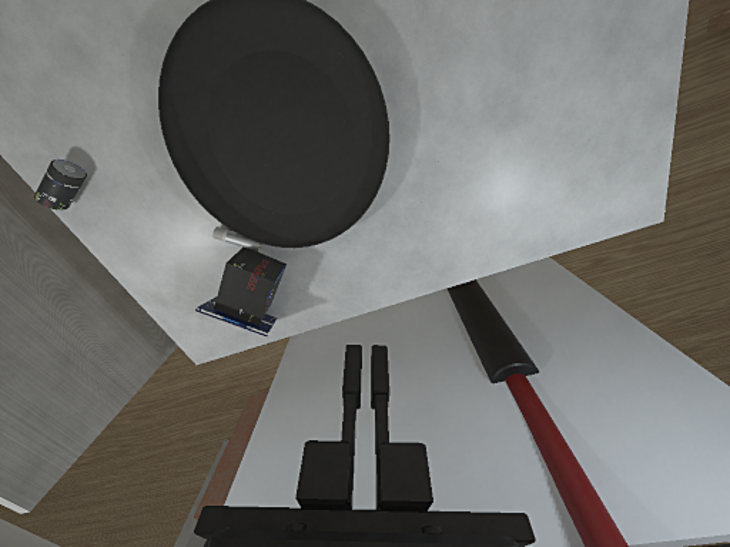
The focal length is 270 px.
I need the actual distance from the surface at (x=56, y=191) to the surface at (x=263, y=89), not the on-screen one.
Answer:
11.9 inches
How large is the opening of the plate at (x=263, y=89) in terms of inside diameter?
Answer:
10.4 inches
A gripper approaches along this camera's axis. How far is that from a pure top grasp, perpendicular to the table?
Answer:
28 deg
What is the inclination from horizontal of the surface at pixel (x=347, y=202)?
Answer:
19 deg
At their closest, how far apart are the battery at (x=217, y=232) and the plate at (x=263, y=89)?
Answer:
0.4 inches
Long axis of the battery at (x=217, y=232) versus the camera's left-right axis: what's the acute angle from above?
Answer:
18 deg
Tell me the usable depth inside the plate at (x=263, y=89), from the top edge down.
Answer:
1.0 inches
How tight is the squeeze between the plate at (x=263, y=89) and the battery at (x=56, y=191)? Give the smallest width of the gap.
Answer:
5.4 inches
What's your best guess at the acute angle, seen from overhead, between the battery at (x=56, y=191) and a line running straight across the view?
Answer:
42 deg
